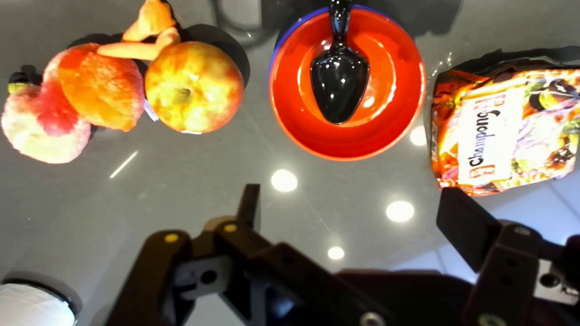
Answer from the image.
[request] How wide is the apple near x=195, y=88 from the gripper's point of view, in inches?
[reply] Roughly 3.2 inches
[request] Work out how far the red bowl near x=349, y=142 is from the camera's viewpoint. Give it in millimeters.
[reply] Roughly 344 millimeters
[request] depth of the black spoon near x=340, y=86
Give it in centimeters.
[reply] Roughly 31.6 centimeters
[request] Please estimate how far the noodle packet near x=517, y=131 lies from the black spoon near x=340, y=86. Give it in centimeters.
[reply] Roughly 18.4 centimeters
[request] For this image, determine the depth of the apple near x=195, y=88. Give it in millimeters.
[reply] Roughly 290 millimeters
